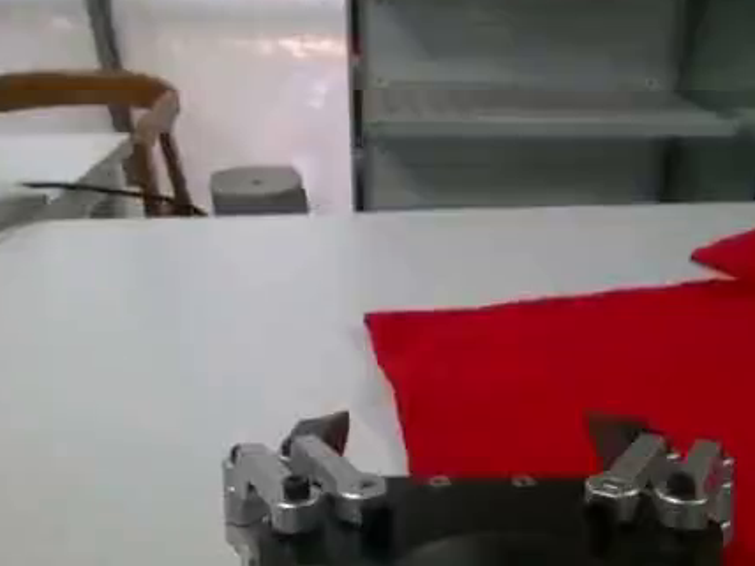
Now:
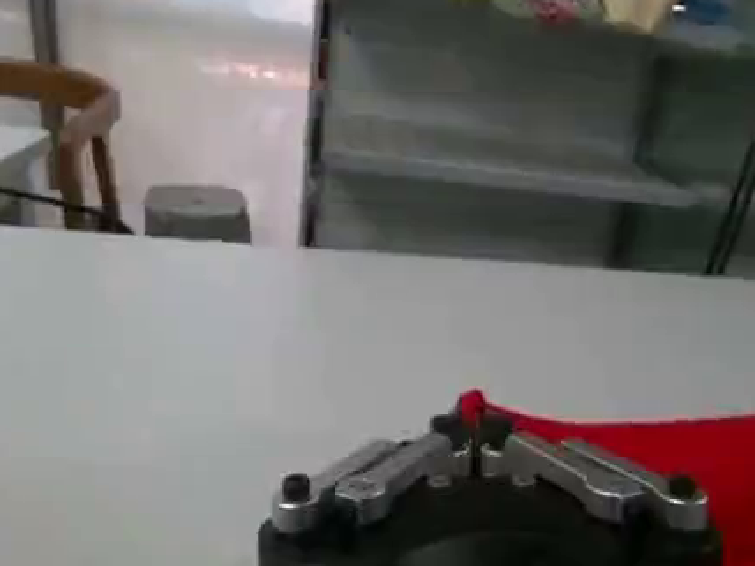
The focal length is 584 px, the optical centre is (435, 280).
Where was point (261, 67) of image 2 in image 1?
[301, 46]
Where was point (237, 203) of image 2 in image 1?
[292, 180]
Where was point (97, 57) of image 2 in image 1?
[154, 55]
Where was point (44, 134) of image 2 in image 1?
[124, 138]
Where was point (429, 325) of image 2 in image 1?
[462, 267]
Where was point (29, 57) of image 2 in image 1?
[95, 64]
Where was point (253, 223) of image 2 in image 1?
[309, 195]
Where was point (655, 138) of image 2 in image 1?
[695, 67]
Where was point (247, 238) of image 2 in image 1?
[305, 209]
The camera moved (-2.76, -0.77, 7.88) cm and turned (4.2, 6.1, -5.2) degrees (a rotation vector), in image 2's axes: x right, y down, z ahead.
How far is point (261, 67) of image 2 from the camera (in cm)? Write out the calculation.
In image 1: (301, 46)
Lens distortion: small
Without the rotation = (301, 46) rotated by (-4.2, -6.1, 5.2) degrees = (259, 75)
Shift in y = 75 - 67 = 8 px, too small to triangulate
Estimated depth ≈ 163.4 cm
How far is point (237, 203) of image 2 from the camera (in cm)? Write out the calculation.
In image 1: (292, 180)
Lens distortion: small
Without the rotation = (292, 180) rotated by (-4.2, -6.1, 5.2) degrees = (234, 206)
Shift in x = 234 - 237 = -3 px, too small to triangulate
Estimated depth ≈ 151.3 cm
